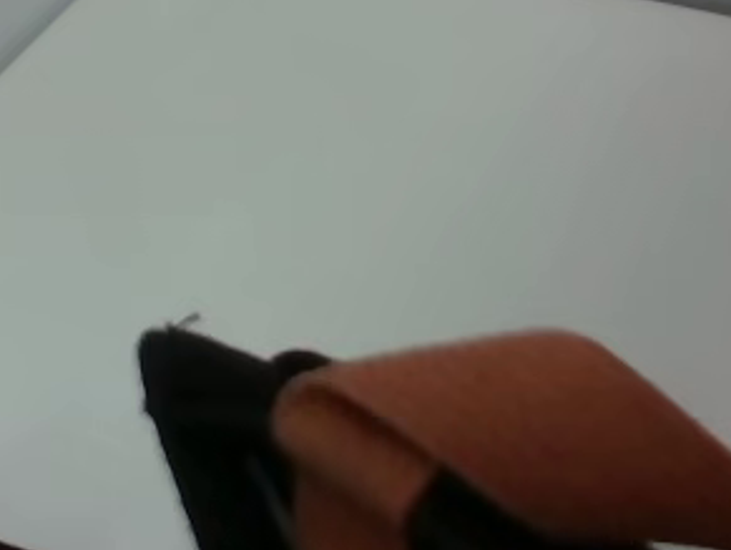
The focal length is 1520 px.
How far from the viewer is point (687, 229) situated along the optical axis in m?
0.472

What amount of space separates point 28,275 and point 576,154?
0.221 meters

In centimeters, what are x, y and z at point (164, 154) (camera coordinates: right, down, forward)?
(-8.1, -4.9, 60.7)

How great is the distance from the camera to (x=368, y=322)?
1.637ft

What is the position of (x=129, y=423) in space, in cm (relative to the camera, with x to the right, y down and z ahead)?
(-8.0, 5.1, 51.3)

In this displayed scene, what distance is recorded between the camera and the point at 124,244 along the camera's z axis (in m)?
0.578

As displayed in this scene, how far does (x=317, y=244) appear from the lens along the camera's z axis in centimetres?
53.4

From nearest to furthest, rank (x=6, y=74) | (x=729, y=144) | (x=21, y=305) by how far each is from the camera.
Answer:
(x=729, y=144)
(x=21, y=305)
(x=6, y=74)

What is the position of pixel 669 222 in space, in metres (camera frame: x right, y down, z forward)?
(0.093, -0.016, 0.477)

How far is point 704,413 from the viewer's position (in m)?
0.429

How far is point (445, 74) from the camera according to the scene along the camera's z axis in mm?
566

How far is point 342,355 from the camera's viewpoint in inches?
19.49

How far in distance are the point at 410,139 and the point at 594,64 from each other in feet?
0.226

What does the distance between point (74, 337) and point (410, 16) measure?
0.183 metres

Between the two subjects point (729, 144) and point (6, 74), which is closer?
point (729, 144)

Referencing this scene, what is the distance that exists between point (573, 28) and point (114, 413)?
0.214 metres

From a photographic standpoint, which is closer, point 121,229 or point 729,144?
point 729,144

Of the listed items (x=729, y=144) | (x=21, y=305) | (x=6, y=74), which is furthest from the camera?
(x=6, y=74)

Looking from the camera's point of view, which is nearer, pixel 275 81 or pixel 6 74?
pixel 275 81

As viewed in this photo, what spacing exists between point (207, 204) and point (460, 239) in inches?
4.50

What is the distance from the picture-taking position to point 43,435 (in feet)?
1.730

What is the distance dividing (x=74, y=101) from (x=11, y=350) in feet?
0.468

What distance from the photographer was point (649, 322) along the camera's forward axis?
0.455 m
